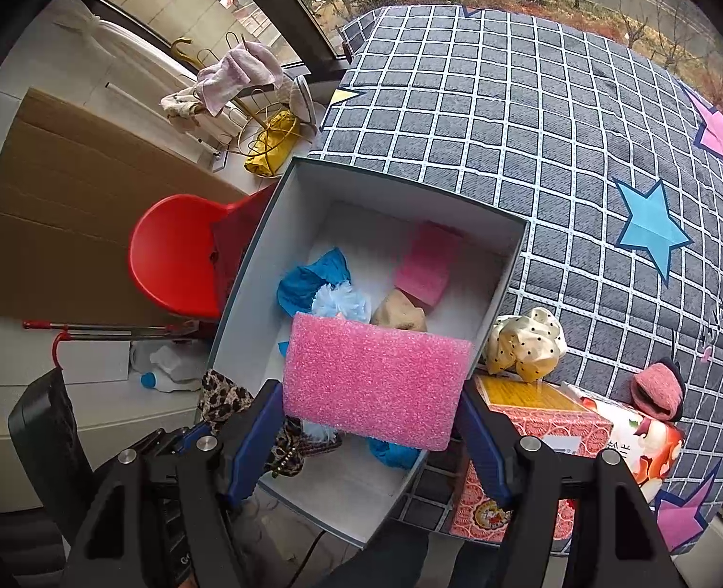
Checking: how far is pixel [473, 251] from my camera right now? 27.4cm.
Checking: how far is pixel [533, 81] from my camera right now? 26.6cm.
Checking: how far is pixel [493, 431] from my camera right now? 7.6cm.
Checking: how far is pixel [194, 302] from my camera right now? 62.1cm.
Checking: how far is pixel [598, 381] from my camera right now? 21.7cm.
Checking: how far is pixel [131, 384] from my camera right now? 86.5cm.
